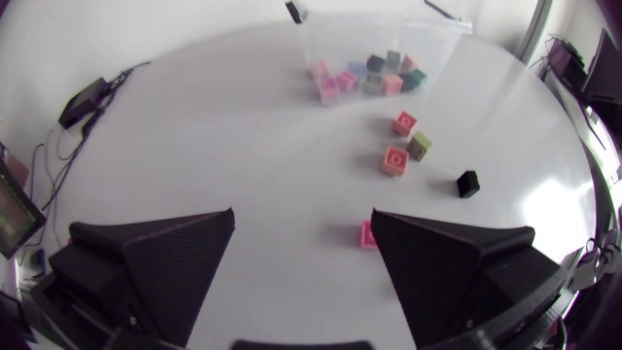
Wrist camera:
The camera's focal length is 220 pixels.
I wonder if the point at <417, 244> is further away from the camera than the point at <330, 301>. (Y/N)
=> N
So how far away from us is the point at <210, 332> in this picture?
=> 19 centimetres
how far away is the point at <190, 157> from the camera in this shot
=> 34 centimetres
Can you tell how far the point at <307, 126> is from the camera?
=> 35 centimetres
